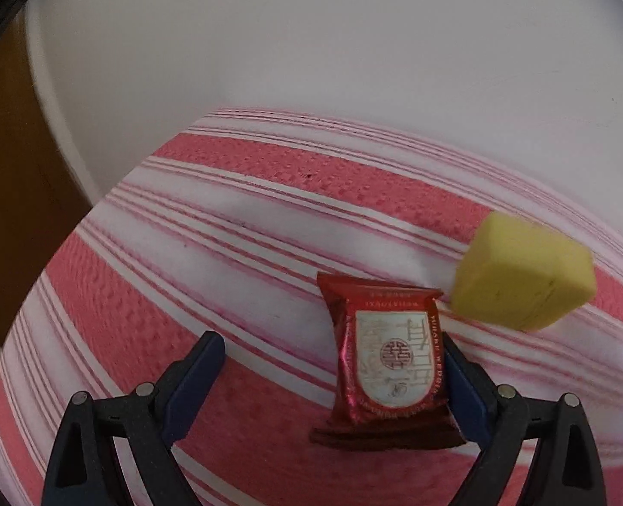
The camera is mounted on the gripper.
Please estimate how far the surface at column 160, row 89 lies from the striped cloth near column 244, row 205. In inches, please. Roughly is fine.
14 in
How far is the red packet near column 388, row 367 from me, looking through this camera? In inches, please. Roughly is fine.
3 in
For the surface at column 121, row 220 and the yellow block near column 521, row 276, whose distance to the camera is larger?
the surface at column 121, row 220
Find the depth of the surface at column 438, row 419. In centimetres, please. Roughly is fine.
8 cm
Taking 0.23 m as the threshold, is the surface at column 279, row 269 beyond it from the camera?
no
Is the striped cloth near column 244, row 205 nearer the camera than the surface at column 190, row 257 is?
no
